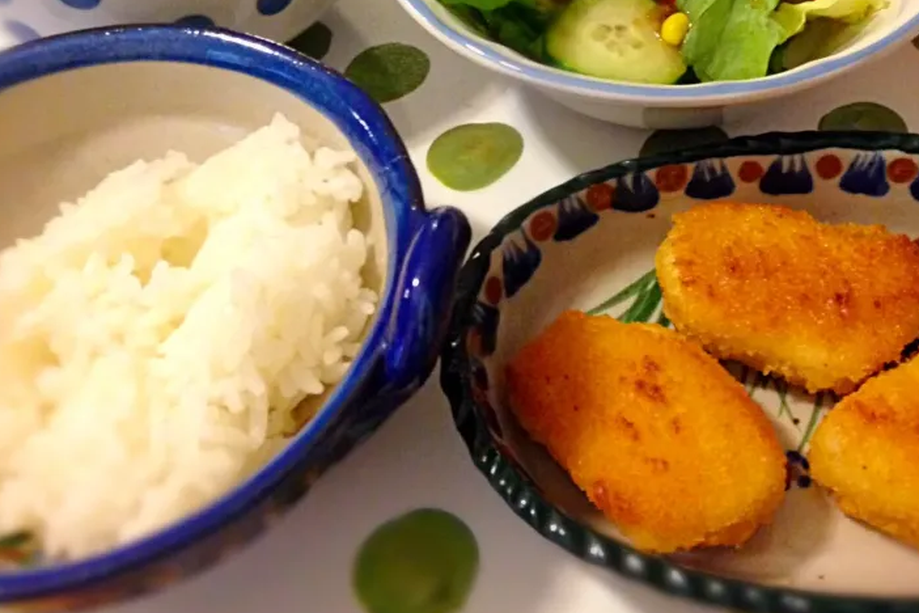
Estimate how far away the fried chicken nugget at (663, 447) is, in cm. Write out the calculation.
Edges: (552, 322), (749, 538)
Physical span ≈ 6.0 cm
Span in the image = √((749 − 552)² + (538 − 322)²) = 292 px
Focal length ≈ 1130 px
Depth = focal length × physical span / span in the image = 1130 × 6.0 / 292 = 23.2 cm
